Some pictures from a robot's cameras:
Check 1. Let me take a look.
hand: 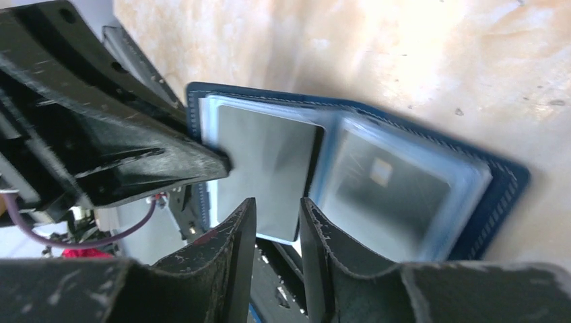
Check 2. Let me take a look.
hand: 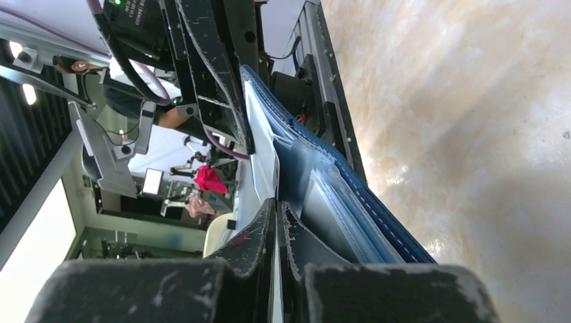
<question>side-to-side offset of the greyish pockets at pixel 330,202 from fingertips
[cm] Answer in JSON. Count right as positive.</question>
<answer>{"right_cm": 2}</answer>
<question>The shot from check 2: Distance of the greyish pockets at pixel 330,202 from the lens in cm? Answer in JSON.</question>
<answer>{"estimate_cm": 10}</answer>
